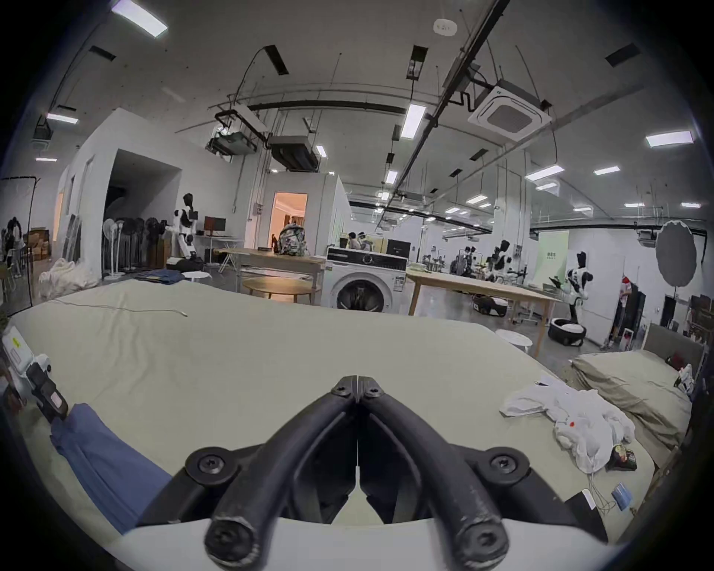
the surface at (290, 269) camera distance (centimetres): 164
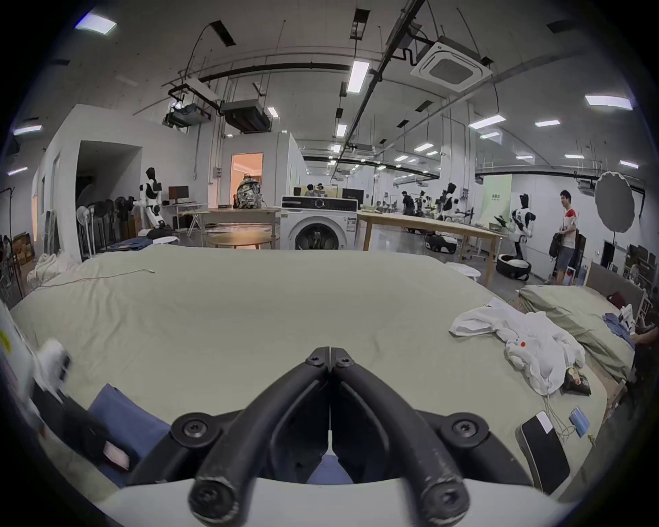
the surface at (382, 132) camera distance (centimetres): 765
